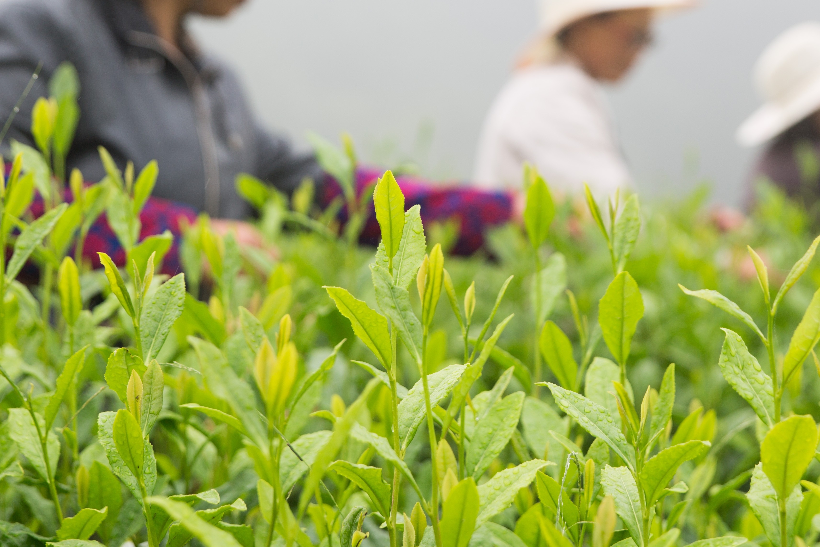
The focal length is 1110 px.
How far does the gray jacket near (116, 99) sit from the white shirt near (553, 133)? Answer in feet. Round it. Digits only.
4
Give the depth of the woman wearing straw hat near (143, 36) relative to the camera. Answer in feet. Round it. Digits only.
4
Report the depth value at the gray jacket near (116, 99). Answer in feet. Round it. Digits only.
4
